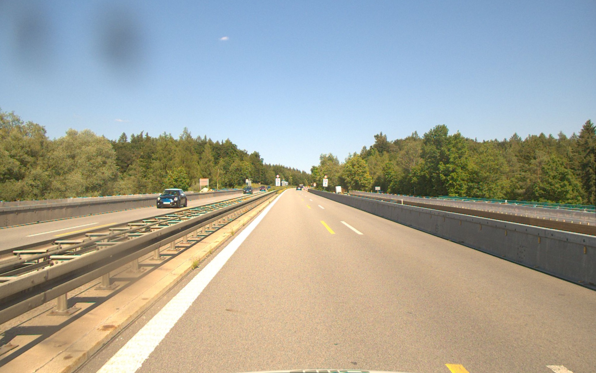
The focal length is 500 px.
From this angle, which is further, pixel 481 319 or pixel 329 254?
pixel 329 254

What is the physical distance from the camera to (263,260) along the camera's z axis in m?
10.00

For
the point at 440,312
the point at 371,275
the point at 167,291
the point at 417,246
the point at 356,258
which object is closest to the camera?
the point at 440,312

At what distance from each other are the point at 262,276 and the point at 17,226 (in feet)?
50.3

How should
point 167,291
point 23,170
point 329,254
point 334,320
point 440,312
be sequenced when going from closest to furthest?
point 334,320, point 440,312, point 167,291, point 329,254, point 23,170

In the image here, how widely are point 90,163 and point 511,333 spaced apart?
60.1m

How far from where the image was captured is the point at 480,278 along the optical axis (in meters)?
8.46

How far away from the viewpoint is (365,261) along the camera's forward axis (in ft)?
33.1

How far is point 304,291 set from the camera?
7.16 meters

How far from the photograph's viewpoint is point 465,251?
11.8 meters

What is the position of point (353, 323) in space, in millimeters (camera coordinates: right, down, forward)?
(554, 1473, 5529)

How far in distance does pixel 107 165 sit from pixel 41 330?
6131 centimetres

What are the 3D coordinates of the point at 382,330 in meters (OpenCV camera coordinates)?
(0.83, 1.47, 5.25)

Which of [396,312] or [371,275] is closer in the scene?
[396,312]

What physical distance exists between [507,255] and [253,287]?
6.24 m

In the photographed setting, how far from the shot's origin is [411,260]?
1041cm

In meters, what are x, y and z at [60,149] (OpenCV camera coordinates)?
(-29.35, -3.93, 60.62)

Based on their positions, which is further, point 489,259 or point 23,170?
point 23,170

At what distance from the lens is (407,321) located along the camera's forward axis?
5633mm

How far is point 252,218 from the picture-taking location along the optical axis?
22.2m

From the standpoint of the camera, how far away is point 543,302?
264 inches

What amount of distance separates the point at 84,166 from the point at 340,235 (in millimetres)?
51120

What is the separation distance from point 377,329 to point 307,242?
7.91m
